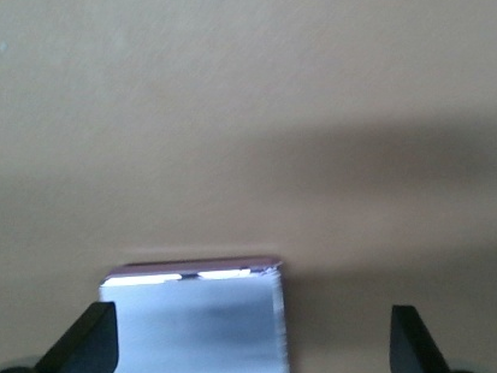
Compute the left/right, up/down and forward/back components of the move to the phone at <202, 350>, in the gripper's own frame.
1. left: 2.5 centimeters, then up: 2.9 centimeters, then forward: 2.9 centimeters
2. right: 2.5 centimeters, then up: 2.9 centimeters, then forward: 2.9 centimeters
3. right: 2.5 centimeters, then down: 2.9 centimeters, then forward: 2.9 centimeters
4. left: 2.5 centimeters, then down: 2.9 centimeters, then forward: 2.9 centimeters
4
